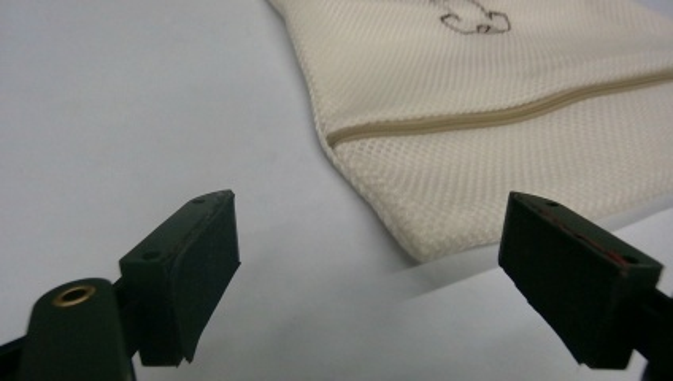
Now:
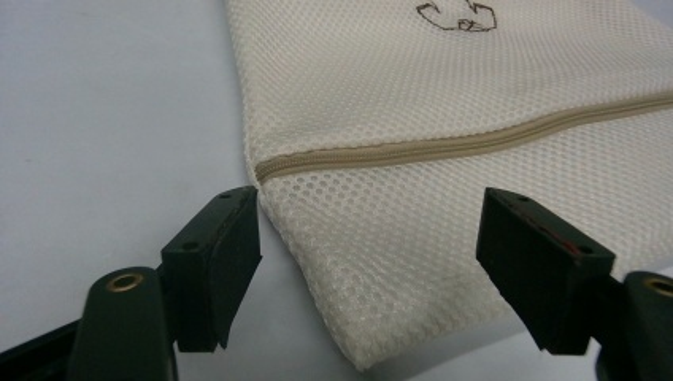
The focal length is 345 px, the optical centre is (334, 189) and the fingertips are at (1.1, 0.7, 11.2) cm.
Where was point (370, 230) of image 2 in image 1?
[421, 176]
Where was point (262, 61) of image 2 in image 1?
[322, 62]
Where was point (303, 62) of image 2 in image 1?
[353, 62]
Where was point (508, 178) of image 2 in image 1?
[530, 141]
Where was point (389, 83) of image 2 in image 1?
[424, 74]
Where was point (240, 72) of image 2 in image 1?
[305, 71]
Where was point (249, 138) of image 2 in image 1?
[319, 118]
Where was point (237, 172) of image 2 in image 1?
[312, 143]
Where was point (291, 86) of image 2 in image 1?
[346, 79]
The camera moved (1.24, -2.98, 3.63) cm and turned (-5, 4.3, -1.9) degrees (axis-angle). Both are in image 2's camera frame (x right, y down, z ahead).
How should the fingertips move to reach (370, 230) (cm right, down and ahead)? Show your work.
In image 1: (421, 176)
Lens distortion: small
Without the rotation = (421, 176) rotated by (5, -4.3, 1.9) degrees = (395, 149)
Shift in y = 149 - 230 = -81 px
Pixels from centre = 149 - 189 = -40 px
Depth = (focal length × move down - pixels from centre × move ahead) / shift = (345 × (-2.98) - (-40) × 3.63) / (-81) = (-1028.1 - (-145.2)) / (-81) = -882.9 / (-81) = 10.9 cm
Right of the camera = (x - centre x) × depth / focal length = (370 - 334) × 10.9 / 345 = 1.1 cm
Down from the camera = (y - centre y) × depth / focal length = (230 - 189) × 10.9 / 345 = 1.3 cm
Offset = (right, down, depth) - fingertips = (1.1, 1.3, 10.9) - (1.1, 0.7, 11.2) = (0.0, 0.6, -0.3) cm
Is that point where the fingertips would close? yes
